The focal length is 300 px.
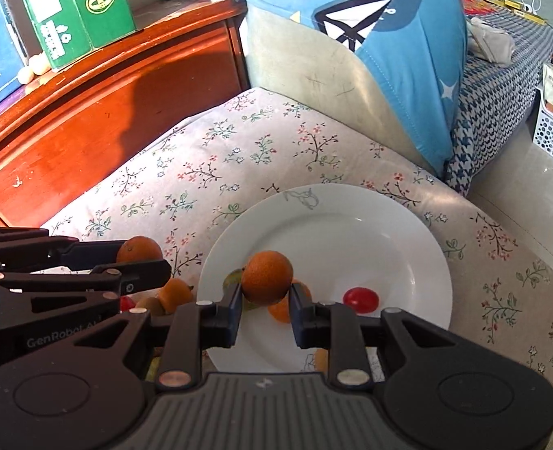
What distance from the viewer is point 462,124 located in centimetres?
30.7

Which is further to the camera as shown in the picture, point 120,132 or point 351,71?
point 120,132

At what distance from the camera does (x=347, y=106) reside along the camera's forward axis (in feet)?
1.086

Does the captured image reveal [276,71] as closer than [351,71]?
No

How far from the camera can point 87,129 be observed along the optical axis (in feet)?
1.073

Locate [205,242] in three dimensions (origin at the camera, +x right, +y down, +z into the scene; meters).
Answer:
(-0.067, 0.017, 0.283)

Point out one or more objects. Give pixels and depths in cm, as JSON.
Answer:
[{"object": "plate", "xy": [368, 230], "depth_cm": 25.6}]

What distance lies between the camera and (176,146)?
38.1 centimetres

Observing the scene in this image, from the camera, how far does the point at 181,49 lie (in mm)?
346

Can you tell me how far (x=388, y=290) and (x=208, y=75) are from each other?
37.4 centimetres

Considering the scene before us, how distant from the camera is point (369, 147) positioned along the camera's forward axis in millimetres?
316

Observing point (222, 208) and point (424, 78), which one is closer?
point (424, 78)

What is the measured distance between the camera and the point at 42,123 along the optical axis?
0.910ft

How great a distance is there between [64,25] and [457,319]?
1.568 feet

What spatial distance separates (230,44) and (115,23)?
185 millimetres

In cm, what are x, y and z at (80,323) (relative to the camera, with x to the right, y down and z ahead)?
(-7.3, 3.8, 9.3)

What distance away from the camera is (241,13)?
1.178ft

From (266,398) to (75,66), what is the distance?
14.74 inches
